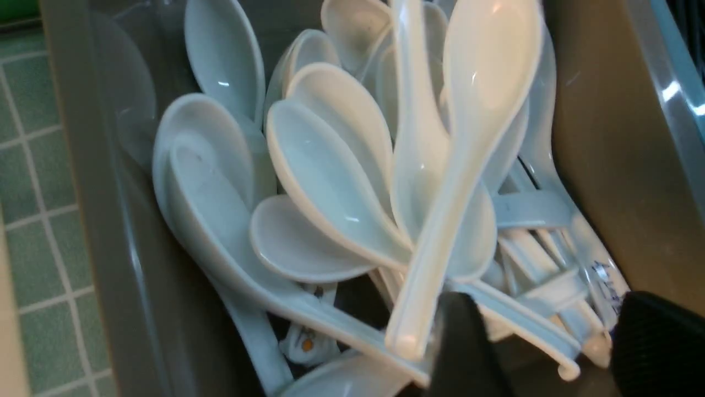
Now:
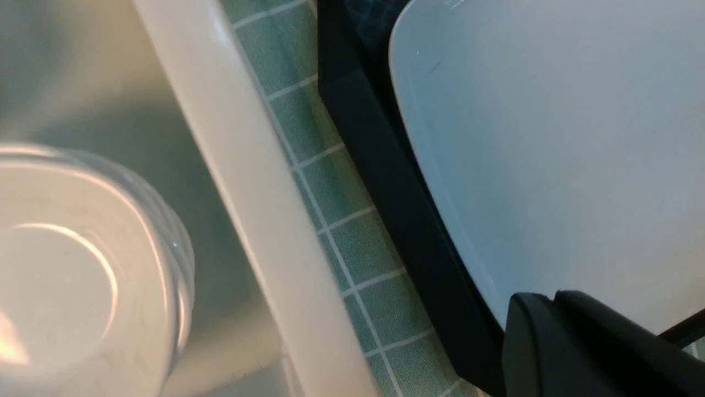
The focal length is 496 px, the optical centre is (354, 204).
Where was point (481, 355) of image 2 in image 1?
out of view
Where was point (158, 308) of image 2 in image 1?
out of view
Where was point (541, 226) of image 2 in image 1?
out of view
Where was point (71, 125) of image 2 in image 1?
out of view
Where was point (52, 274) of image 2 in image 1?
out of view
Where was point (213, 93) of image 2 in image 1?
out of view
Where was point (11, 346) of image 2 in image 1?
out of view
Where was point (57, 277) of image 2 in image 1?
out of view
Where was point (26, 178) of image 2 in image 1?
out of view
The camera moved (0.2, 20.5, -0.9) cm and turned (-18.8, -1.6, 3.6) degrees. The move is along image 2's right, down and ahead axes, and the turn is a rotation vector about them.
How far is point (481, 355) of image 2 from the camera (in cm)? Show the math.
Same point in image 1: out of view, so can't triangulate
Depth by eye ≈ 27.8 cm
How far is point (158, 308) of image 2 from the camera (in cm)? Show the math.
Same point in image 1: out of view, so can't triangulate
Depth by eye ≈ 20.1 cm
